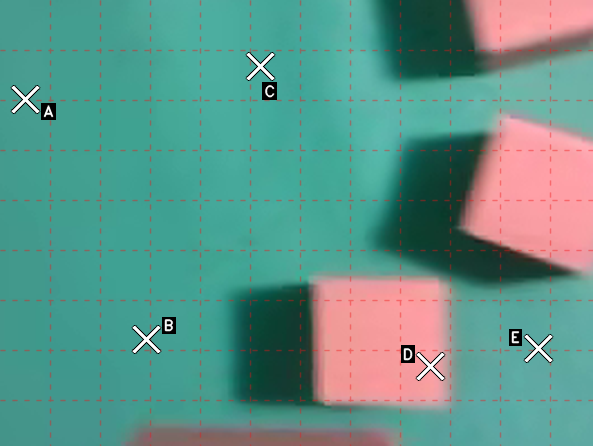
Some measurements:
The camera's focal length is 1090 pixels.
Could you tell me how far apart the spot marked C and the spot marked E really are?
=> about 0.104 m
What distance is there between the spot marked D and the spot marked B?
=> about 0.082 m
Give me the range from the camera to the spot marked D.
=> about 0.263 m
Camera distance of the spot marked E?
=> about 0.283 m
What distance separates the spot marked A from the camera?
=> about 0.305 m
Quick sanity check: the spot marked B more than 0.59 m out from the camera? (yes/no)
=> no
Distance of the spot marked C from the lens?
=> about 0.295 m
